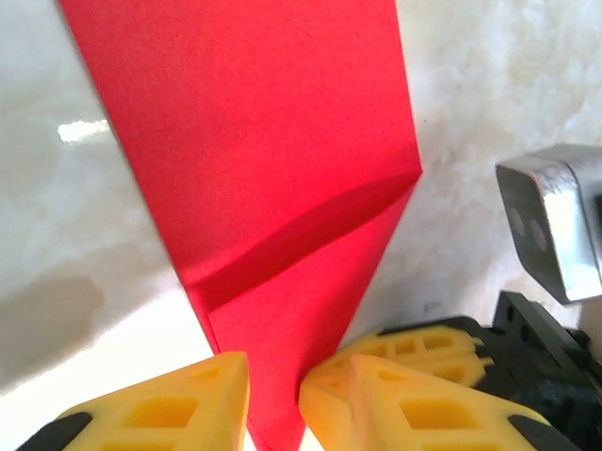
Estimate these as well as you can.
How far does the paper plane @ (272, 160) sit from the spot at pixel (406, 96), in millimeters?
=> 63 millimeters
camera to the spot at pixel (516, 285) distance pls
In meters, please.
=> 0.247 meters
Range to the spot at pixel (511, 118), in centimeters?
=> 20.1 centimeters
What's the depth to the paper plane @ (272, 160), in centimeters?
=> 12.2 centimeters
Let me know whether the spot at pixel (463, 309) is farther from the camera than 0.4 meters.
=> No
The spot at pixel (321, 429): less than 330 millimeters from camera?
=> Yes
